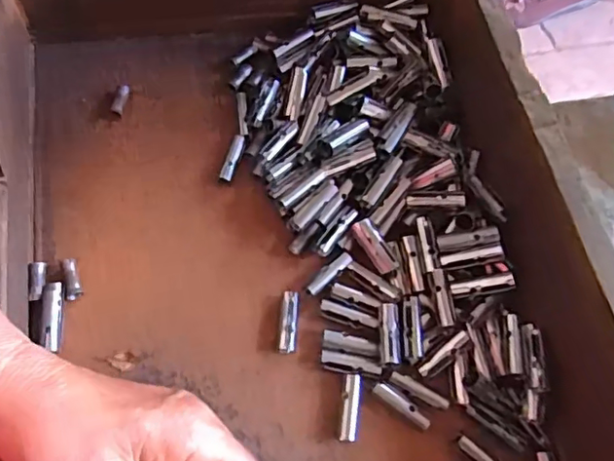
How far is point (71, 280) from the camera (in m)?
0.350
